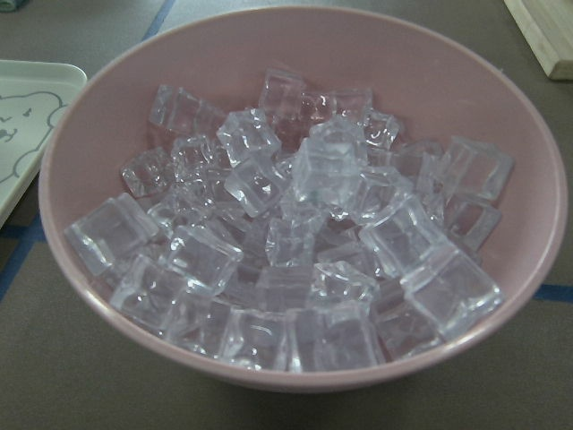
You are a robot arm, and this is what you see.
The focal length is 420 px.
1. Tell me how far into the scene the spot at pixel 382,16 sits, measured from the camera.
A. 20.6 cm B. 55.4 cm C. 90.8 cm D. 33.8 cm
A.
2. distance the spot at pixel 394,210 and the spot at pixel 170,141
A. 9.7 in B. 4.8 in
B.
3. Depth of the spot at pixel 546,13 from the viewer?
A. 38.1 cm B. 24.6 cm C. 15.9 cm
A.
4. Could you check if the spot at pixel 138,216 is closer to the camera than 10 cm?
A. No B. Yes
A.
